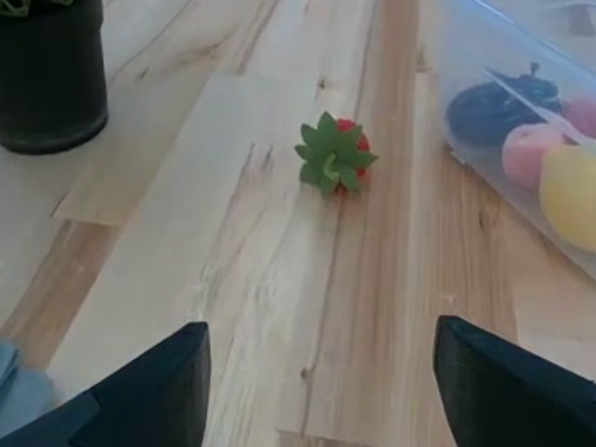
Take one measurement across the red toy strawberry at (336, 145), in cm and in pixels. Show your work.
Real size ≈ 3.6 cm
Endpoints: (314, 186), (351, 121)
Size in the image = √((351 - 314)² + (186 - 121)²) = 75 px
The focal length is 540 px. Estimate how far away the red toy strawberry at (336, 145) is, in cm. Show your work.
Distance from the camera = focal length · real size / size in the image = 540 · 3.6 / 75 = 25.9 cm
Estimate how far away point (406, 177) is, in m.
0.281
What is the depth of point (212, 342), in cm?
21.1
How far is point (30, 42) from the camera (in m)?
0.238
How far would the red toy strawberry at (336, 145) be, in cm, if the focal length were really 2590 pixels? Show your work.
Distance from the camera = focal length · real size / size in the image = 2590 · 3.6 / 75 = 124.3 cm
